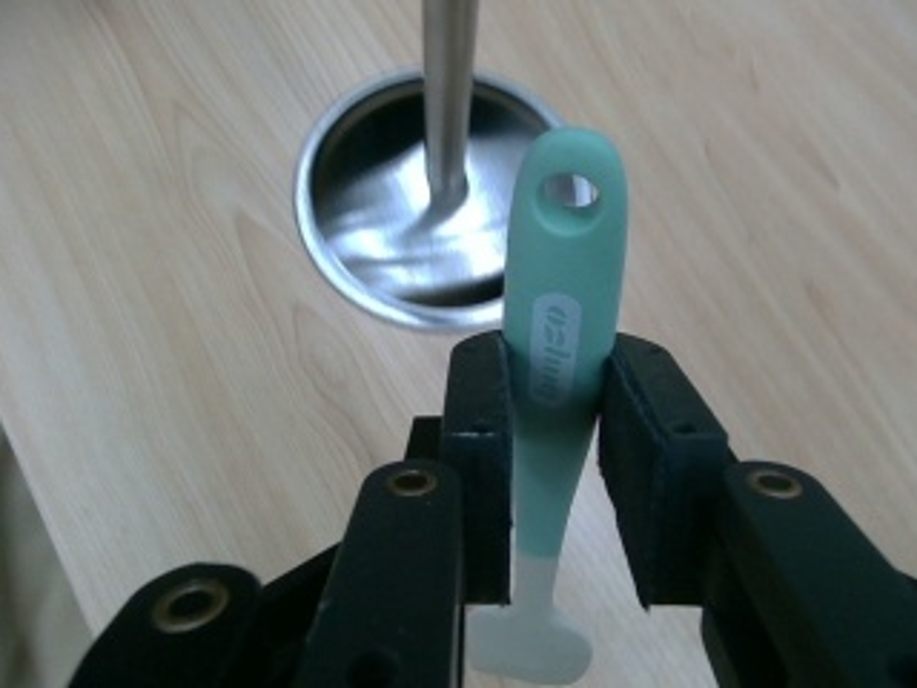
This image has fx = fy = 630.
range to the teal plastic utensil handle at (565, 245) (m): 0.087
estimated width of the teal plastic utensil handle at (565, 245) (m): 0.017
